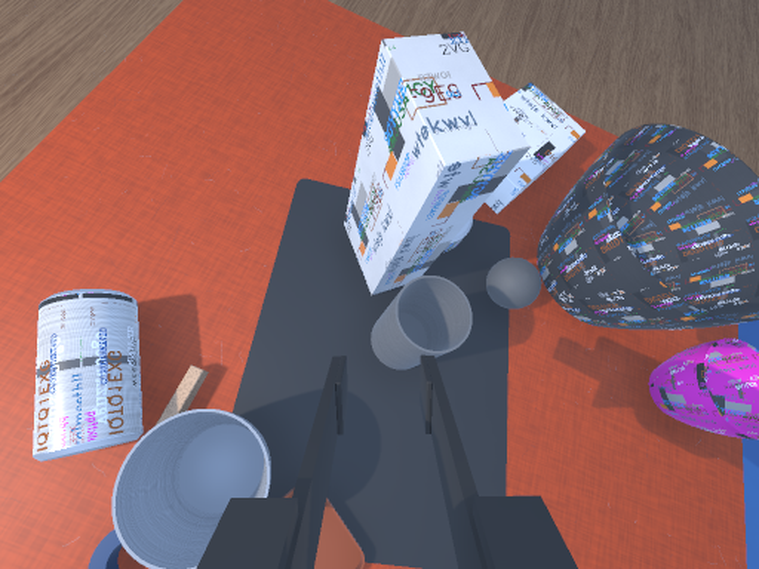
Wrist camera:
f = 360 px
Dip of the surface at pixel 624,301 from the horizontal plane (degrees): 82°
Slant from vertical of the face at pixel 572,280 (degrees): 13°
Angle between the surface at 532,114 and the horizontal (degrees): 0°
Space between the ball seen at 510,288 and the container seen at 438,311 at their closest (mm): 79 mm
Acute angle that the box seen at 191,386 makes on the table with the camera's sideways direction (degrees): 69°
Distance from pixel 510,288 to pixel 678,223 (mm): 253 mm
